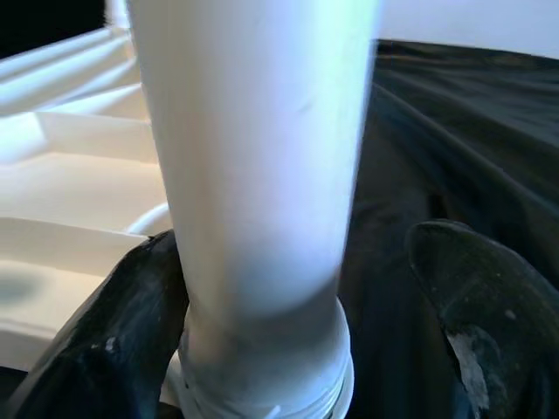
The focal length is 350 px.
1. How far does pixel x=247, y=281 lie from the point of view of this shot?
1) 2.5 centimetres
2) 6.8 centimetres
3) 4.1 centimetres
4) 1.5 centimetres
2)
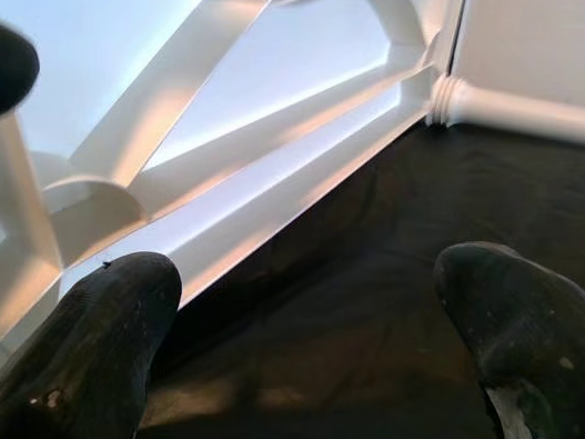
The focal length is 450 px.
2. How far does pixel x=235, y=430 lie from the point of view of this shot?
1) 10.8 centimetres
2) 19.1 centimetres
2)
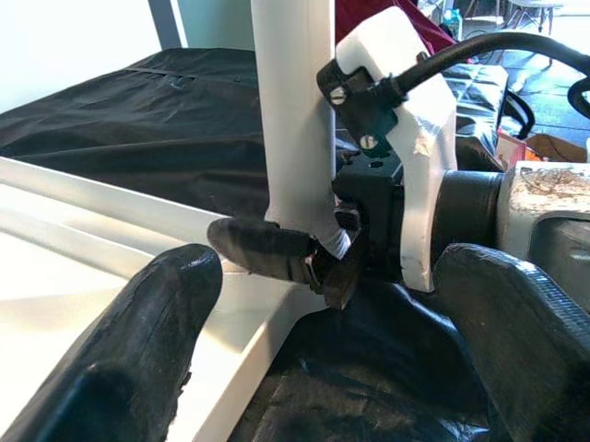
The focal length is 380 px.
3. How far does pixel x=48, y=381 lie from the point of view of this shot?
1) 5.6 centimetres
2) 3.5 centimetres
1)
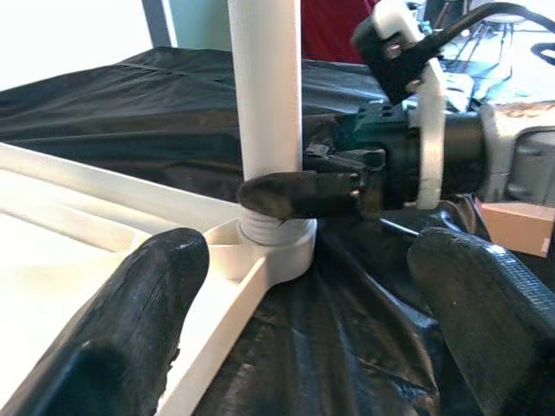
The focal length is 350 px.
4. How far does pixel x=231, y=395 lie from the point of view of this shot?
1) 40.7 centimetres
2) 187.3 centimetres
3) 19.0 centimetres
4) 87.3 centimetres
3)
